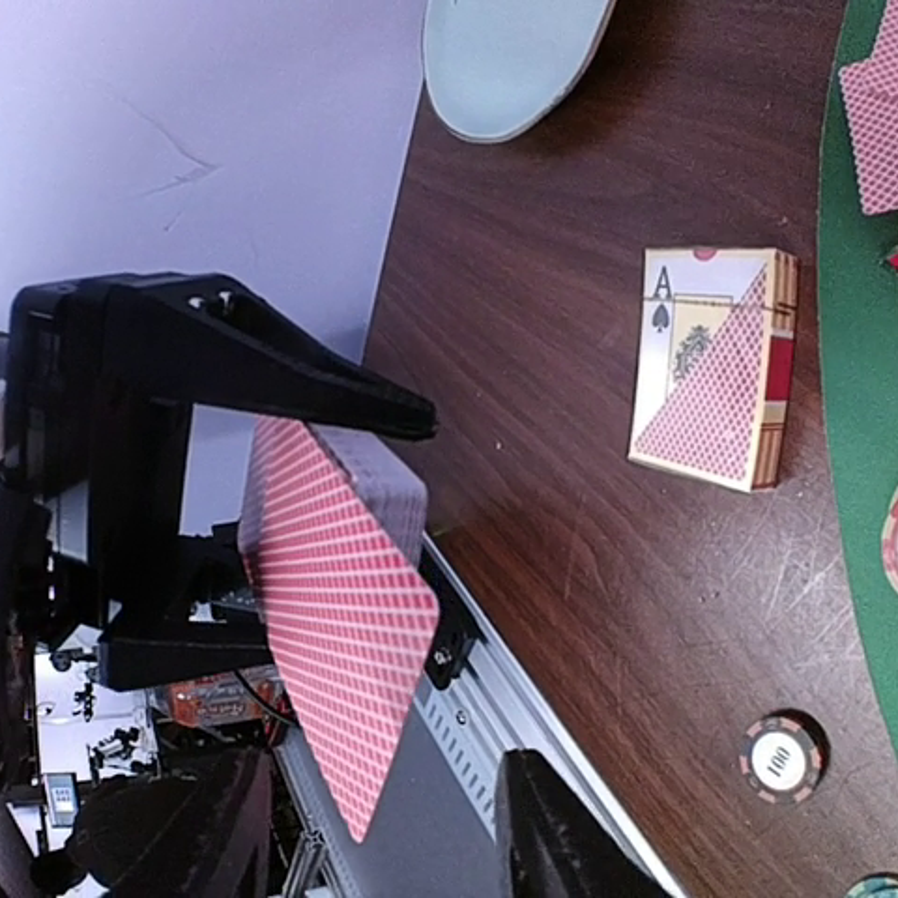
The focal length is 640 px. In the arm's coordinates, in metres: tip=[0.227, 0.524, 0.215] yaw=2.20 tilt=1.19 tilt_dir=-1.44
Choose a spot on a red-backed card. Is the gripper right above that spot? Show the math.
Red-backed card: at (348, 607)
Spot straight below the gripper: (876, 600)
Gap right in the image ≈ -0.025 m
Gap up in the image ≈ 0.025 m
Image right, in the arm's axes = (cos(yaw), sin(yaw)) = (cos(2.20), sin(2.20)) = (-0.589, 0.808)
Image up, in the arm's axes = (-sin(yaw), cos(yaw)) = (-0.808, -0.589)
Move = gap right × image right + gap up × image up = -0.025 × (-0.589, 0.808) + 0.025 × (-0.808, -0.589) = (-0.005, -0.035) m
Goal = tip + move = (0.227, 0.524) + (-0.005, -0.035) = (0.222, 0.489) m
Distance to move = √((-0.005)² + (-0.035)²) = 0.035 m
Lined up (within 0.02 m)? 0.035 ≥ 0.02, so no
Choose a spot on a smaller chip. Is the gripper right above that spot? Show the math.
Smaller chip: at (784, 749)
Spot straight below the gripper: (876, 600)
Gap right in the image ≈ -0.032 m
Gap up in the image ≈ -0.064 m
Image right, in the arm's axes = (cos(yaw), sin(yaw)) = (cos(2.20), sin(2.20)) = (-0.589, 0.808)
Image up, in the arm's axes = (-sin(yaw), cos(yaw)) = (-0.808, -0.589)
Move = gap right × image right + gap up × image up = -0.032 × (-0.589, 0.808) + (-0.064) × (-0.808, -0.589) = (0.071, 0.012) m
Goal = tip + move = (0.227, 0.524) + (0.071, 0.012) = (0.298, 0.536) m
Distance to move = √(0.071² + 0.012²) = 0.072 m
Lined up (within 0.02 m)? 0.072 ≥ 0.02, so no
